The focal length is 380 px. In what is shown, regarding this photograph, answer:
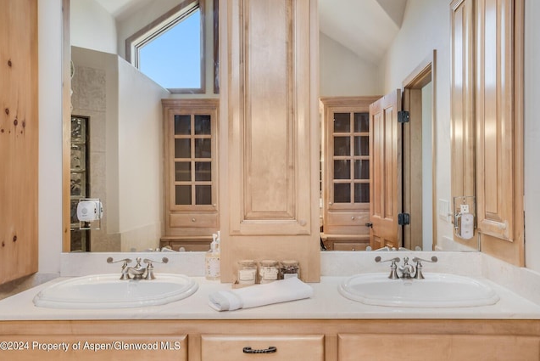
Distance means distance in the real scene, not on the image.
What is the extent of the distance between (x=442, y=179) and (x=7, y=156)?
198cm

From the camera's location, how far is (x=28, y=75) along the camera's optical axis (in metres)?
1.76

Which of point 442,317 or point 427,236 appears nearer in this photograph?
point 442,317

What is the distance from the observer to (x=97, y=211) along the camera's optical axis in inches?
73.5

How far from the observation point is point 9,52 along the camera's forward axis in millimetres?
1640

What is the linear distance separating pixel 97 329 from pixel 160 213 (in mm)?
626

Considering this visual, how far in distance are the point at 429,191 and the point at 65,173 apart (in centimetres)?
177

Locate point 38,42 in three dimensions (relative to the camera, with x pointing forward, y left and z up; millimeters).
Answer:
(1821, 1099, 652)

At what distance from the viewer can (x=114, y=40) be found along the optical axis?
1883 millimetres

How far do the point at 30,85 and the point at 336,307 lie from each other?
65.7 inches

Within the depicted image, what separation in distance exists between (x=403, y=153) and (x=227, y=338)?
1.18 m

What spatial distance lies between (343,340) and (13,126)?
162 centimetres

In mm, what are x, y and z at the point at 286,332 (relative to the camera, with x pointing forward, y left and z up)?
(1389, -58, -549)

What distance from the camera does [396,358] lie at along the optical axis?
137 centimetres

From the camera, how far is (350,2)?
1.88 m

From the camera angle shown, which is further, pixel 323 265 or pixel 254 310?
pixel 323 265

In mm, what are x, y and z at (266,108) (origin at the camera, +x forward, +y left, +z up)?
(1764, 16, 331)

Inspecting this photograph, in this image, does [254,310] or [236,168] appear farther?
[236,168]

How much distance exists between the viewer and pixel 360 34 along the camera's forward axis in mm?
1871

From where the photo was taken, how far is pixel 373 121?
1859mm

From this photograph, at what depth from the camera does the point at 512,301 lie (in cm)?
146
